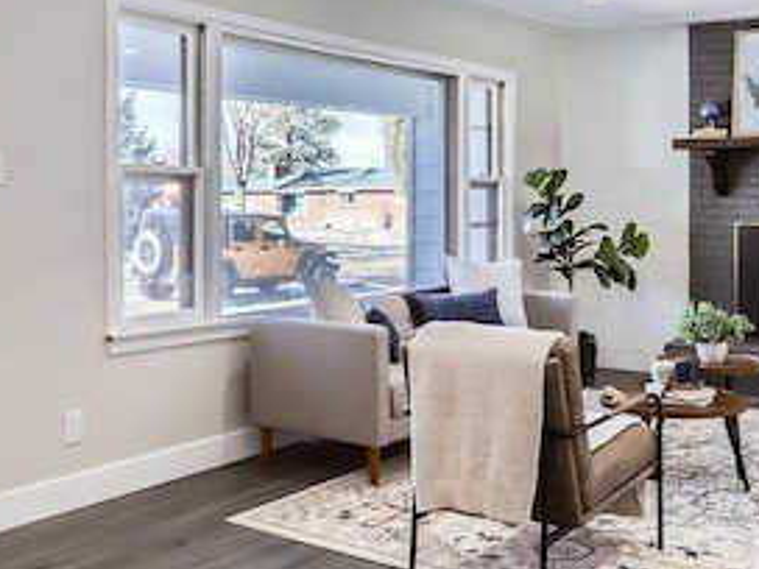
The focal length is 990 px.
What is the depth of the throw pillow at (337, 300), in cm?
474.2
